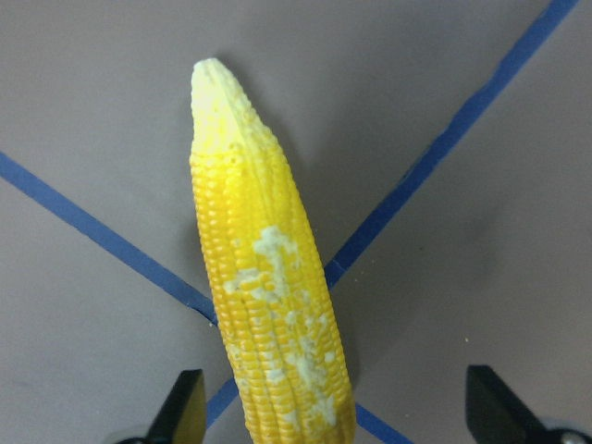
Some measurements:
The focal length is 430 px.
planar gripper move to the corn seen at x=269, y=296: Left by 0.023 metres, up by 0.031 metres.
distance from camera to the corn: 0.156 metres.
